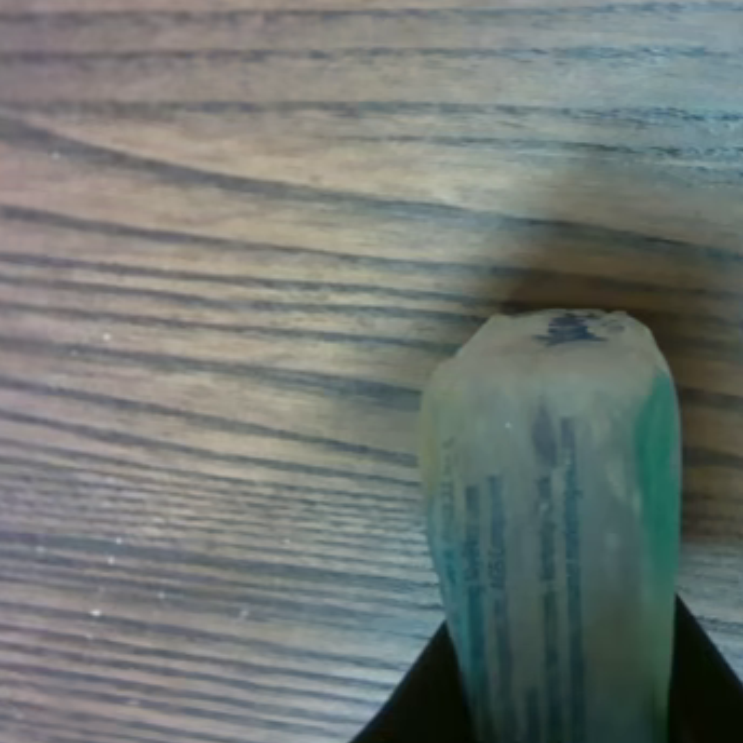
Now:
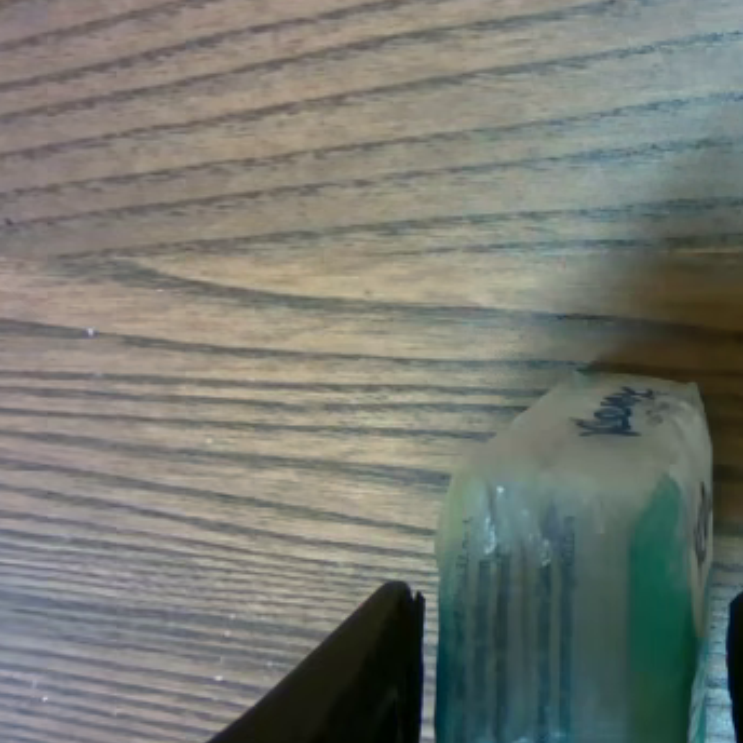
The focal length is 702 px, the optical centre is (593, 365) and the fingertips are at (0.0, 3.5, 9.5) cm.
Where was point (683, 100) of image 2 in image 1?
[680, 4]
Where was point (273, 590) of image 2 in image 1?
[172, 511]
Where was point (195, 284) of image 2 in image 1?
[103, 152]
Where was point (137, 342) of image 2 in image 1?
[20, 215]
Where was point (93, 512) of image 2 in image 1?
out of view
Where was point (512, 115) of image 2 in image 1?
out of view
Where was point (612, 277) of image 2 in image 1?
[590, 183]
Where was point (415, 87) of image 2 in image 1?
out of view
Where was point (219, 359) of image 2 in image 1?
[126, 242]
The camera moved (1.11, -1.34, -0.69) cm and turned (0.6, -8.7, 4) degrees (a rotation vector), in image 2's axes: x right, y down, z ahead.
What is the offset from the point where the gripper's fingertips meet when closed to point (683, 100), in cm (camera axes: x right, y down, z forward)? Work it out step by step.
Same point in image 1: (680, 4)
Lens distortion: small
Without the rotation = (680, 4) rotated by (-0.6, 8.7, -4) degrees = (764, -6)
Shift in y = -6 − 100 = -106 px
Pixels from centre = -6 − 365 = -371 px
Depth = (focal length × move down − pixels from centre × move ahead) / shift = (702 × (-1.34) − (-371) × (-0.69)) / (-106) = (-940.68 − 255.99) / (-106) = -1196.67 / (-106) = 11.3 cm
Right of the camera = (x − centre x) × depth / focal length = (683 − 593) × 11.3 / 702 = 1.4 cm
Down from the camera = (y − centre y) × depth / focal length = (100 − 365) × 11.3 / 702 = -4.3 cm
Offset = (right, down, depth) − fingertips = (1.4, -4.3, 11.3) − (0.0, 3.5, 9.5) = (1.4, -7.8, 1.8) cm
If I closed now, would that point be between the fingertips? no
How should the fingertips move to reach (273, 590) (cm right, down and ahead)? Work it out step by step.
Same point in image 1: (172, 511)
Lens distortion: small
Without the rotation = (172, 511) rotated by (-0.6, 8.7, -4) degrees = (315, 531)
Shift in y = 531 − 590 = -59 px
Pixels from centre = 531 − 365 = 166 px
Depth = (focal length × move down − pixels from centre × move ahead) / shift = (702 × (-1.34) − 166 × (-0.69)) / (-59) = (-940.68 − (-114.54)) / (-59) = -826.14 / (-59) = 14.0 cm
Right of the camera = (x − centre x) × depth / focal length = (273 − 593) × 14.0 / 702 = -6.4 cm
Down from the camera = (y − centre y) × depth / focal length = (590 − 365) × 14.0 / 702 = 4.5 cm
Offset = (right, down, depth) − fingertips = (-6.4, 4.5, 14.0) − (0.0, 3.5, 9.5) = (-6.4, 1.0, 4.5) cm
If I closed now, would that point be between the fingertips? no
